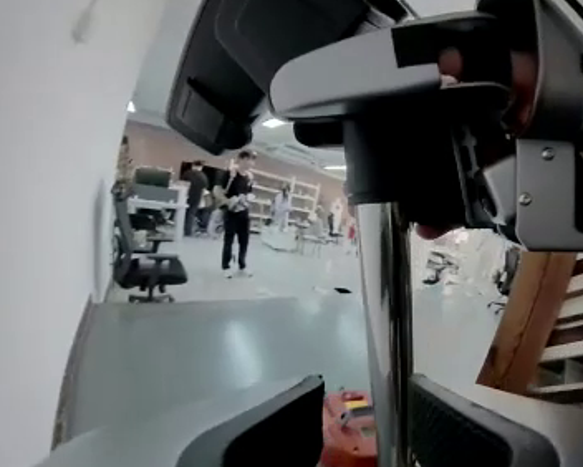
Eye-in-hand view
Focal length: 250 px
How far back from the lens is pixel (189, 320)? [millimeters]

1658 mm

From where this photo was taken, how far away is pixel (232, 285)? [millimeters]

3148 mm

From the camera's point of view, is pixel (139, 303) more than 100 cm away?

yes

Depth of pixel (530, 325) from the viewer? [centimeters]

46 cm

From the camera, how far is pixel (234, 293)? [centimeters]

288 cm

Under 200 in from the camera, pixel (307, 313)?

yes

